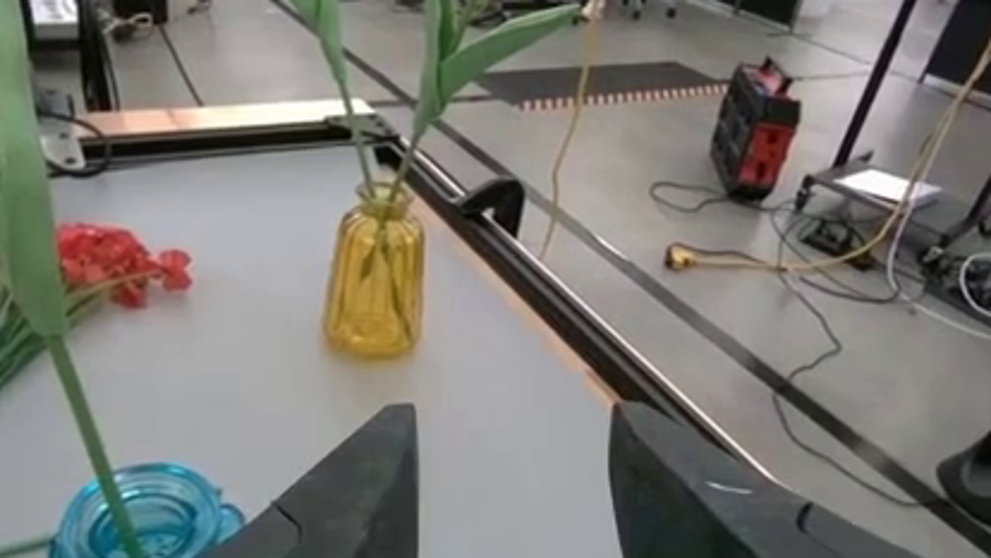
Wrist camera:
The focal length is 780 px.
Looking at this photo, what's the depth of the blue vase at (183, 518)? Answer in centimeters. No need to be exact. about 24 centimeters
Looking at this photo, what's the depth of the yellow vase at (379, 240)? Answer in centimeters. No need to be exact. about 49 centimeters
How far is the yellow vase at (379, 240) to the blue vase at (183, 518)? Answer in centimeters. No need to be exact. about 27 centimeters
